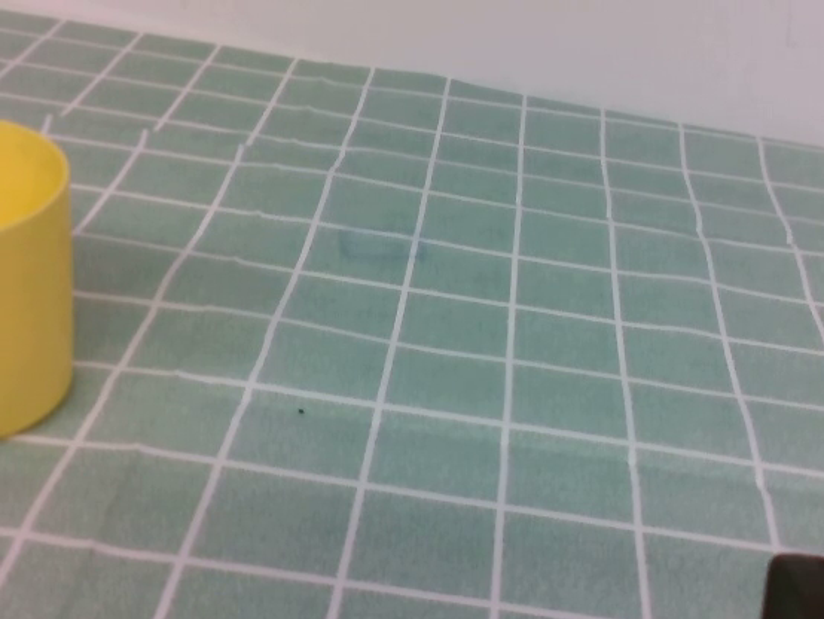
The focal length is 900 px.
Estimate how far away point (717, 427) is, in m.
0.359
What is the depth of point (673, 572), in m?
0.300
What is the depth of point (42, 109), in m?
0.475
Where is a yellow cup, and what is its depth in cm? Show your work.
Location: (30, 281)
Endpoints: (37, 133), (37, 423)
Span in the image = 423 - 133 = 290 px
Physical span ≈ 9.5 cm
Depth = focal length × physical span / span in the image = 900 × 9.5 / 290 = 29.5 cm
